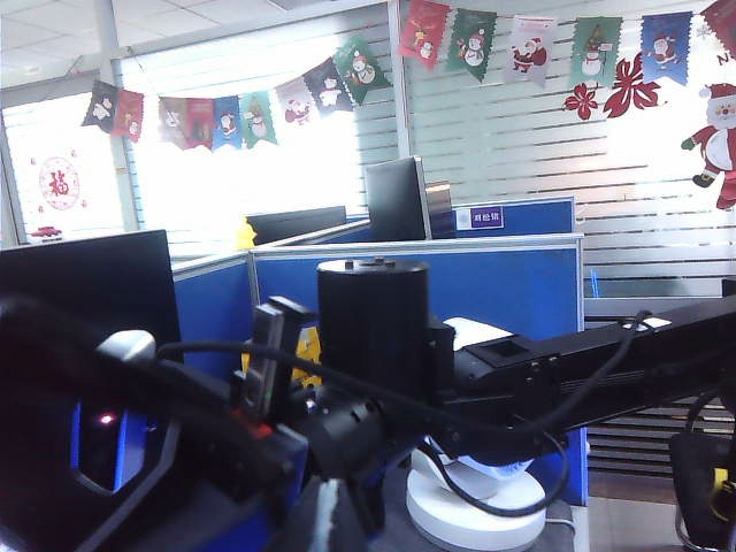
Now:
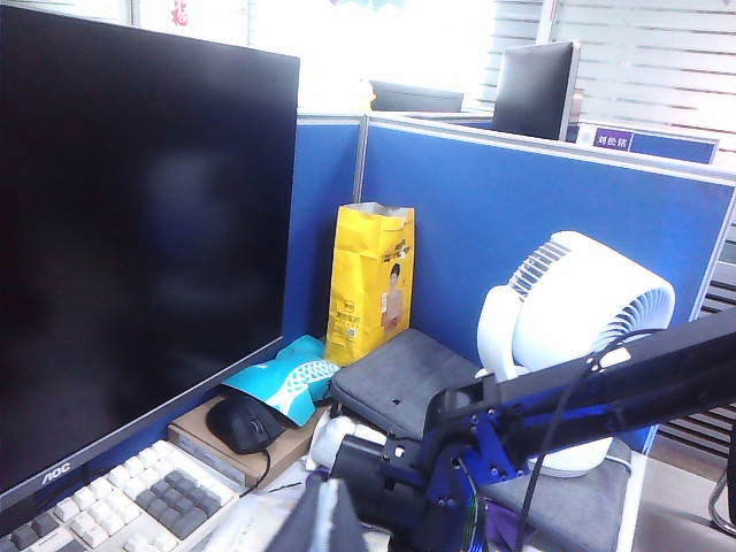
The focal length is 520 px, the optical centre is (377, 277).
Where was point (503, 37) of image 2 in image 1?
[368, 149]
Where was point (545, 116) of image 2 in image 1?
[410, 218]
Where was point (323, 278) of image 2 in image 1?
hidden
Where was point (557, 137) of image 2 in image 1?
[423, 234]
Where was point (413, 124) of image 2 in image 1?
[294, 252]
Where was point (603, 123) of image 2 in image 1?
[476, 203]
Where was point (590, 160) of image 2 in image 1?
[452, 251]
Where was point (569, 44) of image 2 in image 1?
[412, 159]
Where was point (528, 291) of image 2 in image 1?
hidden
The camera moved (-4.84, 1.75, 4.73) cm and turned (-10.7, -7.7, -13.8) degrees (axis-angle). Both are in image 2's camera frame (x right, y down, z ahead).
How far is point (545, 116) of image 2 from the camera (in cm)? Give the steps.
Same point in image 1: (410, 218)
Lens distortion: small
Corrected for the turn = (410, 218) rotated by (10.7, 7.7, 13.8) degrees = (510, 134)
Parallax in x = 510 − 545 = -35 px
Pixels from centre = 510 − 377 = 133 px
Depth = (focal length × move right − pixels from centre × move ahead) / parallax = (520 × (-4.84) − 133 × 4.73) / (-35) = (-2516.8 − 629.09) / (-35) = -3145.89 / (-35) = 89.9 cm
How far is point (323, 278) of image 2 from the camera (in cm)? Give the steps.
Same point in image 1: hidden, so can't triangulate
Estimated depth ≈ 98.1 cm
